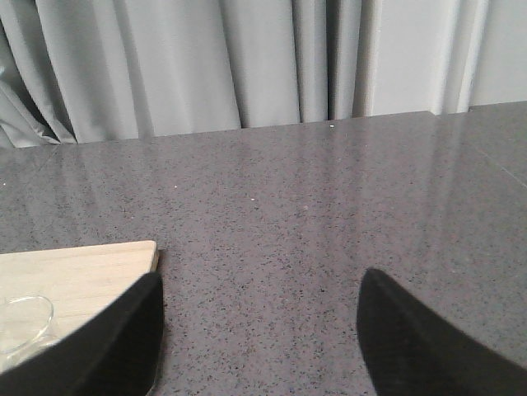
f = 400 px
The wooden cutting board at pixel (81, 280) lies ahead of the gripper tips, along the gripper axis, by 24.0 cm.
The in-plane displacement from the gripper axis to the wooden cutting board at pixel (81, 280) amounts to 17.6 cm to the left and 14.9 cm down.
